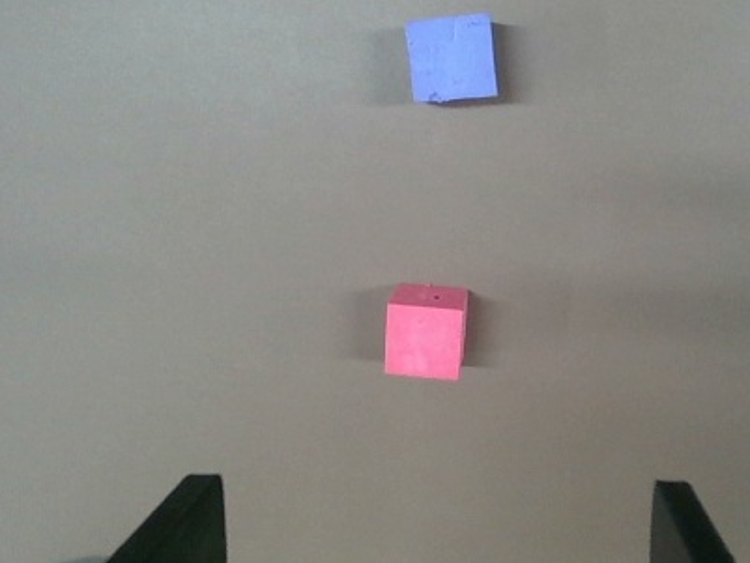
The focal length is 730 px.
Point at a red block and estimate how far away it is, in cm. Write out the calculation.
Location: (427, 330)
Edges: (421, 378), (430, 285)
Apparent size = √((430 − 421)² + (378 − 285)²) = 93 px
Actual size ≈ 7.6 cm
Depth = focal length × actual size ÷ apparent size = 730 × 7.6 ÷ 93 = 59.7 cm
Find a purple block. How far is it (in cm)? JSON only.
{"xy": [451, 58], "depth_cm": 52.8}
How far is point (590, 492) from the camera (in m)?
0.66
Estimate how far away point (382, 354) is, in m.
0.64
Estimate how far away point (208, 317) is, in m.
0.64
